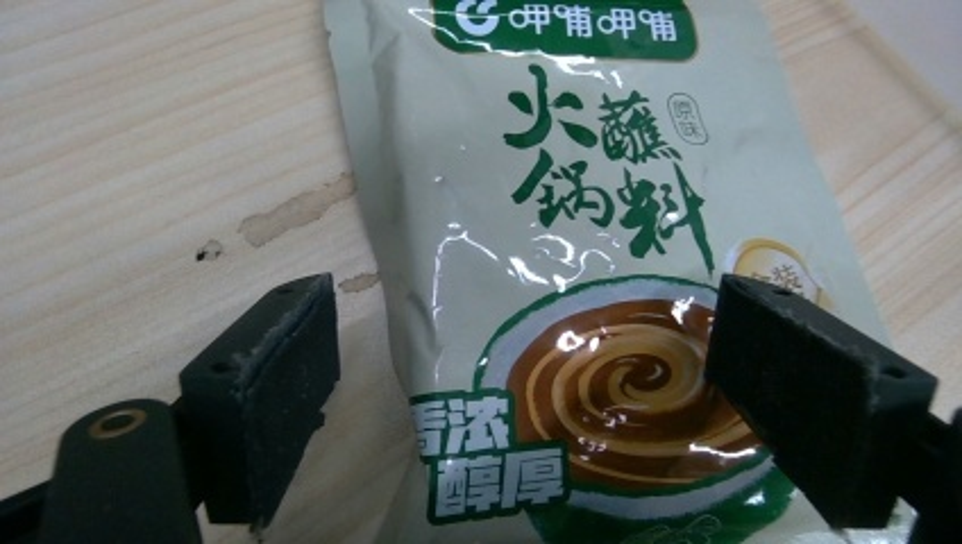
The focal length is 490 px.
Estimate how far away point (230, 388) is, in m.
0.060
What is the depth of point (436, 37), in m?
0.126
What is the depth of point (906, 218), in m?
0.129
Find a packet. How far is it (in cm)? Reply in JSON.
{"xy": [586, 173], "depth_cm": 11.7}
